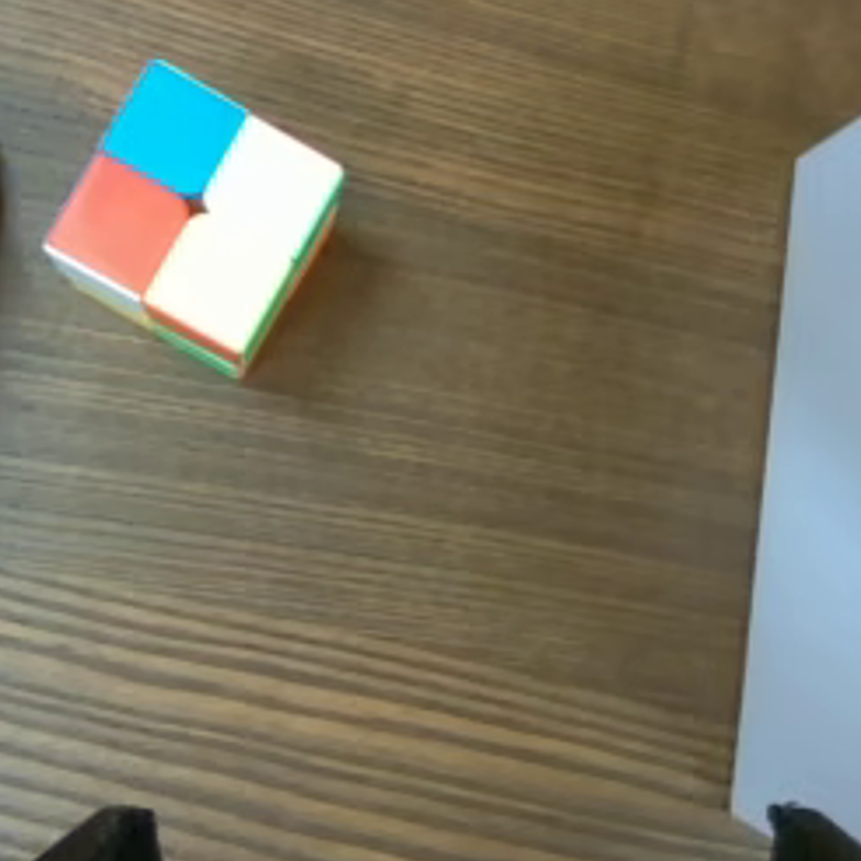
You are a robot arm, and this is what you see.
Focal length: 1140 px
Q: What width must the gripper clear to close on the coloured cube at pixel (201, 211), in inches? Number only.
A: 2.0
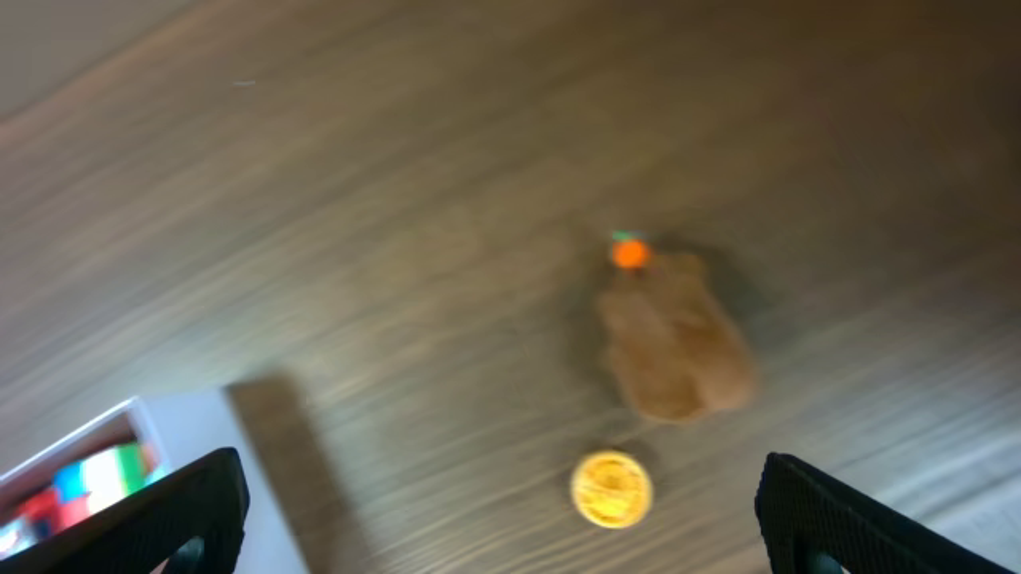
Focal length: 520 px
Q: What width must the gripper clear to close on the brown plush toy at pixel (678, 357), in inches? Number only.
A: 3.1
